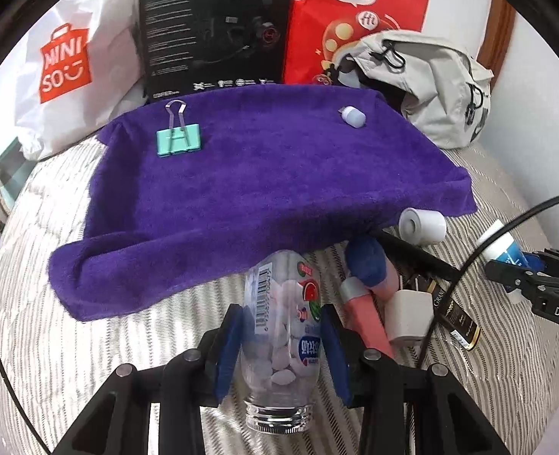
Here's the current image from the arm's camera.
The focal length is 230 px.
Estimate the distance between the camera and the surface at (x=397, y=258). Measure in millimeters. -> The camera is 159 millimeters from the surface at (x=397, y=258).
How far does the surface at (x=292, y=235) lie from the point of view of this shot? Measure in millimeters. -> Somewhere near 134 millimeters.
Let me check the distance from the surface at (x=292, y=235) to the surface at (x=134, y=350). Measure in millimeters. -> Best guess: 120 millimeters.
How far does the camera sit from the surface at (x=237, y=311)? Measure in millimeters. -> Close to 102 millimeters.
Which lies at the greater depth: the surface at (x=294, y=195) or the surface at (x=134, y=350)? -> Farther: the surface at (x=294, y=195)
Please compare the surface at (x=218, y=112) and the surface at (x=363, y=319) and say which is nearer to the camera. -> The surface at (x=363, y=319) is closer.
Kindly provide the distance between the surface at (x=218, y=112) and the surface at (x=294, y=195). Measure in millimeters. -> roughly 151 millimeters
